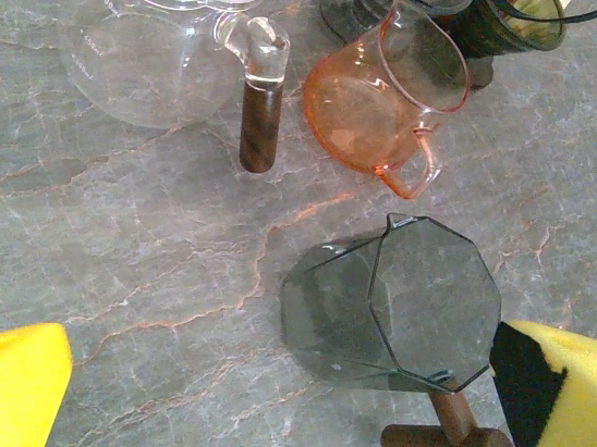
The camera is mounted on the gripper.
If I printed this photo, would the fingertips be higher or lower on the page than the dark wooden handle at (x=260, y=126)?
lower

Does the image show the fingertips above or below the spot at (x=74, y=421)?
above

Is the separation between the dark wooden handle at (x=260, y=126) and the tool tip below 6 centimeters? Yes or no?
no

